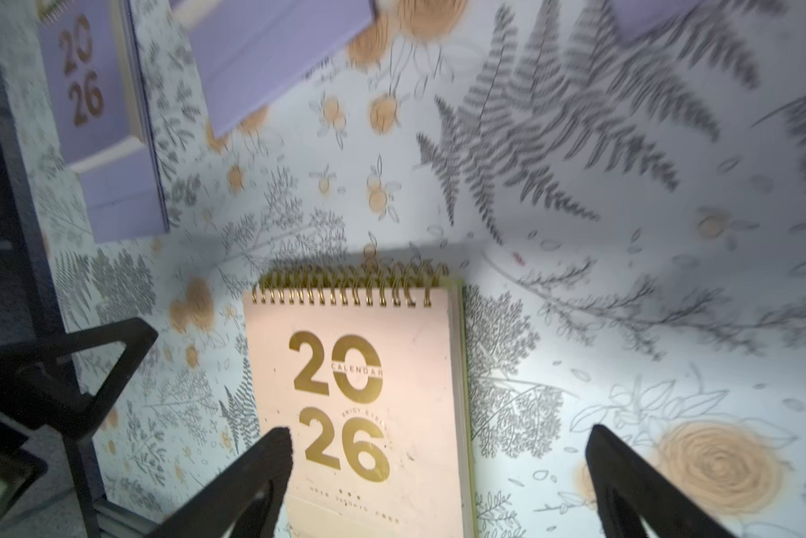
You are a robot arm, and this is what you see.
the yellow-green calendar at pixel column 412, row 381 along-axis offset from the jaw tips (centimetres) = 4.9
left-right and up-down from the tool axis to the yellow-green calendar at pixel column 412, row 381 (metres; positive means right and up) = -0.012, -0.025
